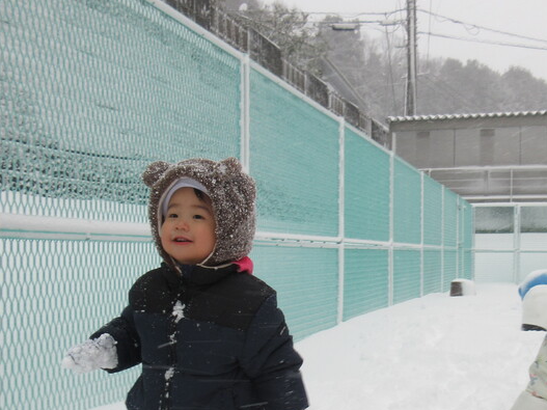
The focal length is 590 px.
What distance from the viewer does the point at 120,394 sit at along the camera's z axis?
3.26 meters

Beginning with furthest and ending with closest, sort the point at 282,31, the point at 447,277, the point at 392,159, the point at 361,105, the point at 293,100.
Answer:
the point at 361,105 > the point at 282,31 > the point at 447,277 > the point at 392,159 > the point at 293,100

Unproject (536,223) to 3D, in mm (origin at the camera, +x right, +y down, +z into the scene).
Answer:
(8445, 583, 18373)

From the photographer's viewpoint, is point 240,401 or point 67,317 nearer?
point 240,401

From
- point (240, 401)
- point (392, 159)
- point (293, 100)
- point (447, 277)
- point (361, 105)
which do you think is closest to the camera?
point (240, 401)

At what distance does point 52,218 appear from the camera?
108 inches

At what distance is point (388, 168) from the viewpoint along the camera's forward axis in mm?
8087

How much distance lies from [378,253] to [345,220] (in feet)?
5.14

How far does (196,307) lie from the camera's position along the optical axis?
5.75 feet

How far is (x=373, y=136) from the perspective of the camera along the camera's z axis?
732 inches

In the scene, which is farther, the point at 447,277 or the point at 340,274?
the point at 447,277

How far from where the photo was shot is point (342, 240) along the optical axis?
6.02 m

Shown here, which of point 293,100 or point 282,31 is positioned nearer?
point 293,100

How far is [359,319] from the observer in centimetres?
651

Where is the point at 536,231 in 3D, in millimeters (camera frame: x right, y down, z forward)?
(8056, 809, 17500)

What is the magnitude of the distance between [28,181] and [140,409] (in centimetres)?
131

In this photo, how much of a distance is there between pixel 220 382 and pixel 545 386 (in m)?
0.90

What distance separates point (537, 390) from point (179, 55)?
288 cm

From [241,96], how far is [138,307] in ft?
8.67

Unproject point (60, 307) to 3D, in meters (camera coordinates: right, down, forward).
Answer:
(-0.99, 0.49, 2.84)

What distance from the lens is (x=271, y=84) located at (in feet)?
15.8

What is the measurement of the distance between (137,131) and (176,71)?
1.77 feet

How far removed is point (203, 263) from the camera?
1.83m
